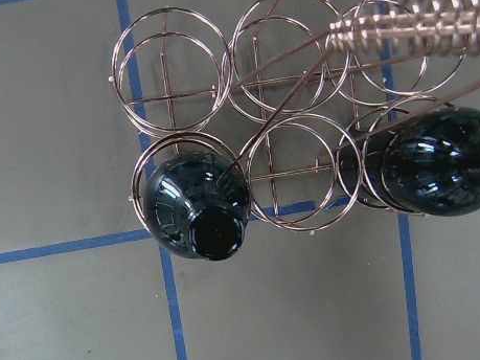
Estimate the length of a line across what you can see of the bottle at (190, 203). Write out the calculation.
True size: about 6.9 cm
Edge pixels: (143, 198), (249, 211)
Size in pixels = sqrt((249 - 143)^2 + (211 - 198)^2) = 107 px
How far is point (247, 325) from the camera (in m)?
0.488
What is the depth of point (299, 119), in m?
0.460
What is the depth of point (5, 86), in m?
0.455
